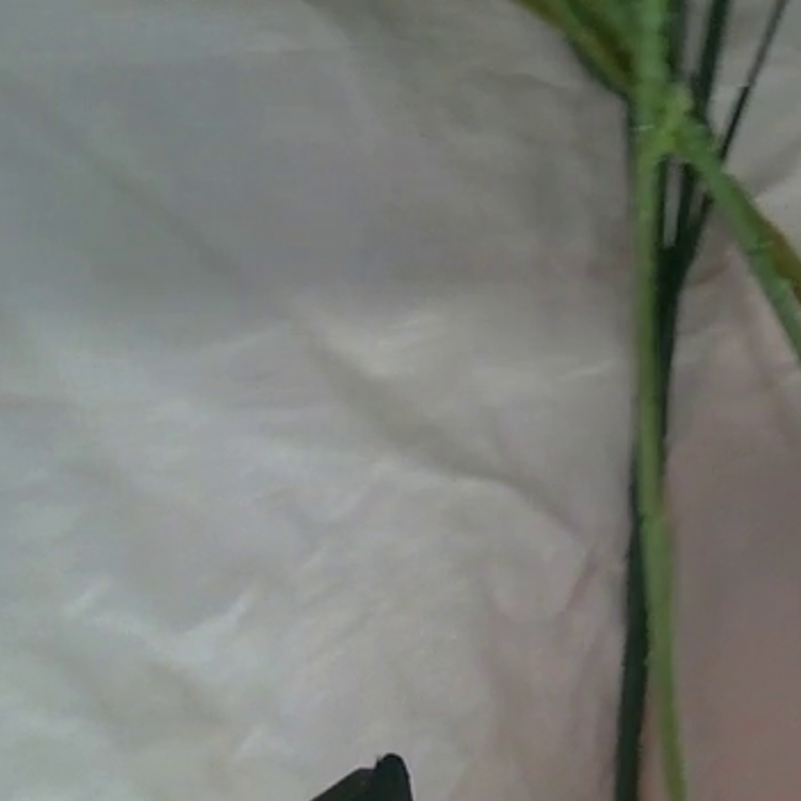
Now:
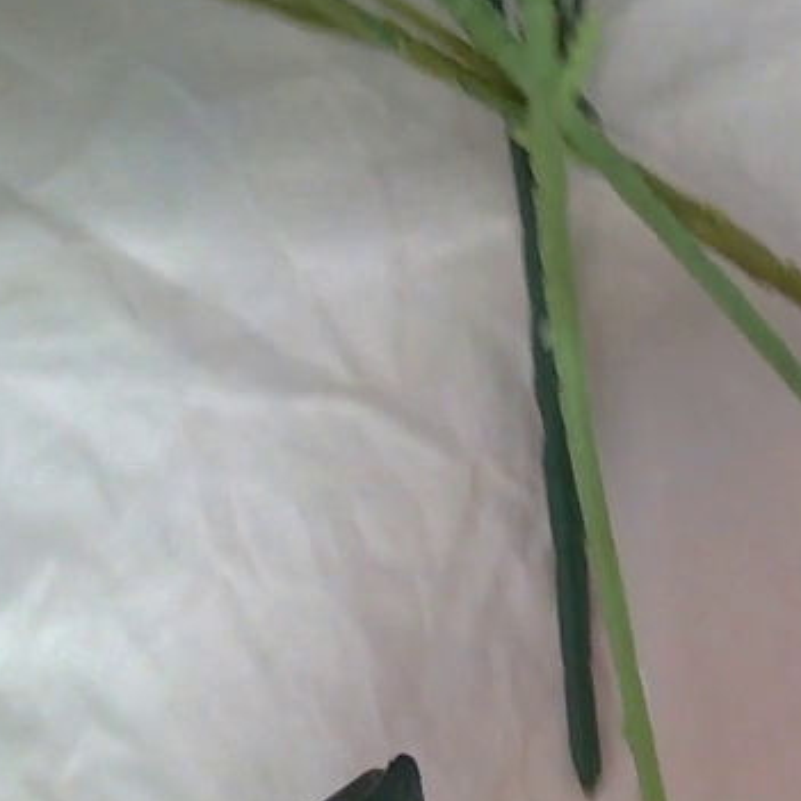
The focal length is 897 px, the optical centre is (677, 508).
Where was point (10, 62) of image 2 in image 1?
out of view
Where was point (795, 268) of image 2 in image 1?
out of view
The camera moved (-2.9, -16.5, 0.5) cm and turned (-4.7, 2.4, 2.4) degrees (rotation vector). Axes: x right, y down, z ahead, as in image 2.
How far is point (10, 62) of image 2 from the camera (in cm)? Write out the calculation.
In image 1: out of view, so can't triangulate
Estimated depth ≈ 15.8 cm
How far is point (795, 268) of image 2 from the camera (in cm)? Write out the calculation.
In image 1: out of view, so can't triangulate
Estimated depth ≈ 19.3 cm
